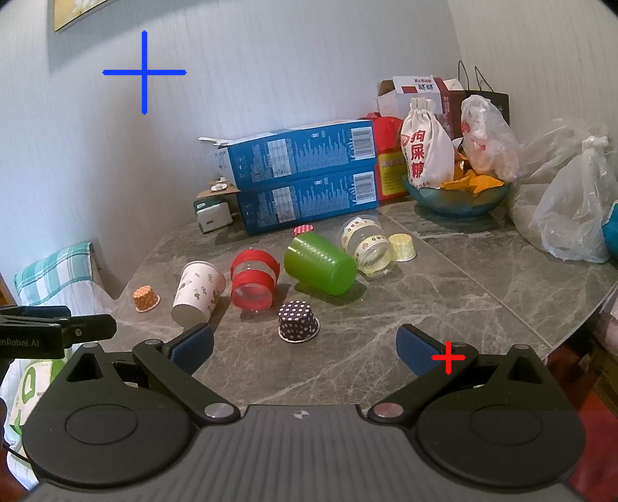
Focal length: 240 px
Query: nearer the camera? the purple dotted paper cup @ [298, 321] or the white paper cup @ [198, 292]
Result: Should be the purple dotted paper cup.
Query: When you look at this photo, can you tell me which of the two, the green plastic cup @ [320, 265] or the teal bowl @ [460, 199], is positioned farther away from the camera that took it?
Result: Looks like the teal bowl.
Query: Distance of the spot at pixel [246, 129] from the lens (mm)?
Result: Somewhere near 685 mm.
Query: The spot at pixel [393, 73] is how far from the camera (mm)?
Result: 665 mm.
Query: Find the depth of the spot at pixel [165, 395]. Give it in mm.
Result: Maybe 62 mm.
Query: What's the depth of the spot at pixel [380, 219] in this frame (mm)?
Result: I'd say 533 mm.
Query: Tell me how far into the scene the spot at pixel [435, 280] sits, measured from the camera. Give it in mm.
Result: 322 mm.
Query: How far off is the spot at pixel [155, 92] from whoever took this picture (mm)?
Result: Its depth is about 548 mm.
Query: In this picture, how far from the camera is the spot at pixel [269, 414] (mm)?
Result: Around 56 mm.
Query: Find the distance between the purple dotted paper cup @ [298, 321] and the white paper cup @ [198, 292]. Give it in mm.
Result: Approximately 151 mm.
